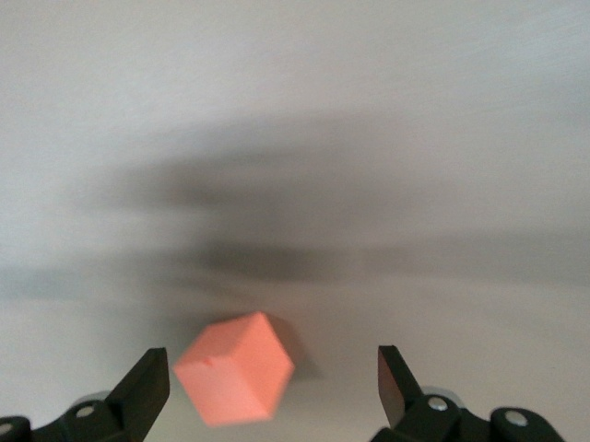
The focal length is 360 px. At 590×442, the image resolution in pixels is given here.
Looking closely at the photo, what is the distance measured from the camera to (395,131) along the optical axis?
239 millimetres

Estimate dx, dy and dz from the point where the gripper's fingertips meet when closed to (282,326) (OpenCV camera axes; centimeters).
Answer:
(-0.2, 3.1, 14.6)

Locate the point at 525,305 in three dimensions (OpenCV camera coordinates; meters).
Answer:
(0.162, 0.059, 0.252)

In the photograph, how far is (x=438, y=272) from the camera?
0.857ft

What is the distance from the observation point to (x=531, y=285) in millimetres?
246

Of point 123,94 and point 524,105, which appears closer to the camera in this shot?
point 524,105

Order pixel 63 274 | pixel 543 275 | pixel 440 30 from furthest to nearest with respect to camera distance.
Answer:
pixel 63 274, pixel 543 275, pixel 440 30

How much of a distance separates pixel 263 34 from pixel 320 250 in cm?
16.0

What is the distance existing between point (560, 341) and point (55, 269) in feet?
1.491

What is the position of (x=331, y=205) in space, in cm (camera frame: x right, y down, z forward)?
(2.5, -1.2, 26.6)

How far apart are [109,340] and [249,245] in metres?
0.214

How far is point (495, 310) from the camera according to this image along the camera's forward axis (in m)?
0.259

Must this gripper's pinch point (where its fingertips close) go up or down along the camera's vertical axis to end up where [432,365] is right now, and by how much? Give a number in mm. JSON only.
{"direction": "down", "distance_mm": 56}

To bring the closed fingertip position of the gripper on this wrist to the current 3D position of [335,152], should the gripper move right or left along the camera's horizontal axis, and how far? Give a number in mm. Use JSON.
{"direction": "right", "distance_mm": 38}

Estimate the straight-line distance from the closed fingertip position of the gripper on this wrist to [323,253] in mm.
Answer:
125

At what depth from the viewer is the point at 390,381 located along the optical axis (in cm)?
12.7

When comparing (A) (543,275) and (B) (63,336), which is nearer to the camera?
(A) (543,275)

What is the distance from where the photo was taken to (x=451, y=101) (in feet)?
0.734

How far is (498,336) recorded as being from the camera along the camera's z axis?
0.264 meters

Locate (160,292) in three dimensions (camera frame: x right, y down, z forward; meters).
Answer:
(-0.128, 0.066, 0.335)

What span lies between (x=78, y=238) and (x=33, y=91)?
0.135m

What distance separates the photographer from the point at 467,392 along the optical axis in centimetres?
28.6

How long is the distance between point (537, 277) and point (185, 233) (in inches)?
10.61

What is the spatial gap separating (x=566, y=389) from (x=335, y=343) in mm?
174

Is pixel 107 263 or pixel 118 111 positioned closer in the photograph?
pixel 118 111

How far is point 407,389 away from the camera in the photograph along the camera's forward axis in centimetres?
11.5

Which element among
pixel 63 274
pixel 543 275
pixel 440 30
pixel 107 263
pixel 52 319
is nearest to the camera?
pixel 440 30
